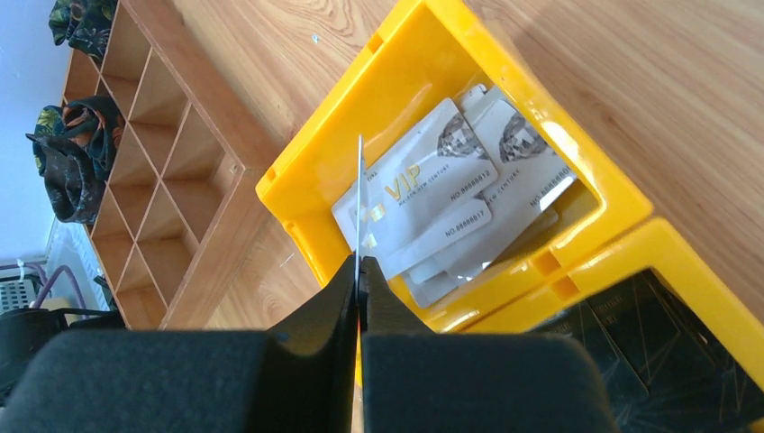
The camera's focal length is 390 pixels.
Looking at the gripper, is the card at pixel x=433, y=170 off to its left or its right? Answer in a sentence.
For the card at pixel x=433, y=170, it's right.
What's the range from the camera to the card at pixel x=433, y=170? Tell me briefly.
Somewhere near 8.4 inches.
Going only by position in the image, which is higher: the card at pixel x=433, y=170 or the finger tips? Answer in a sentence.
In the image, the card at pixel x=433, y=170 appears higher than the finger tips.
